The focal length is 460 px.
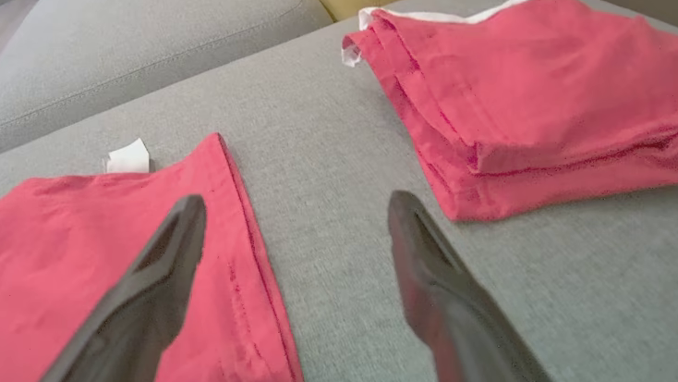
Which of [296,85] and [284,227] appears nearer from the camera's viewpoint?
[284,227]

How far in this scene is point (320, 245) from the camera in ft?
0.725

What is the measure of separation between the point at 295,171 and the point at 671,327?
0.179 metres

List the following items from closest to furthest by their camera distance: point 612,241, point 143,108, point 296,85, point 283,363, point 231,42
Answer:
point 283,363 → point 612,241 → point 296,85 → point 143,108 → point 231,42

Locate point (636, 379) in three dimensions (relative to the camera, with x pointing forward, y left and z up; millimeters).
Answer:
(164, -100, -63)

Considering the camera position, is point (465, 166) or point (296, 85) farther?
point (296, 85)

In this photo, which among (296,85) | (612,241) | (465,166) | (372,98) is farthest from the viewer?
(296,85)

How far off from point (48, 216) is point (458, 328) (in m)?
0.244

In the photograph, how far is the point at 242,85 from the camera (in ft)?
1.207

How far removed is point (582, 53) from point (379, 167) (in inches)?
4.48

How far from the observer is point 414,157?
0.254 meters

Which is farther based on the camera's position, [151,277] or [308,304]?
[308,304]

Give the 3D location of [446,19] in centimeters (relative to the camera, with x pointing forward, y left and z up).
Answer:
(29.5, -6.8, 11.0)

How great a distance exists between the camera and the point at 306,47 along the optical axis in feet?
1.336

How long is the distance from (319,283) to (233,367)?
0.053 meters

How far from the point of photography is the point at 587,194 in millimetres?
210

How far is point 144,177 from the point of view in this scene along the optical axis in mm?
275

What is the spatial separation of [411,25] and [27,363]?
257 mm

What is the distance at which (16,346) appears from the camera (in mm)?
201

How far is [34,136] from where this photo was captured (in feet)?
1.818

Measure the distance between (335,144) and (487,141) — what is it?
0.097 meters

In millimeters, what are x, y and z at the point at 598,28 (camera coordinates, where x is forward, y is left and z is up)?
(265, -145, 91)

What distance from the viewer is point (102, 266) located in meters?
0.224
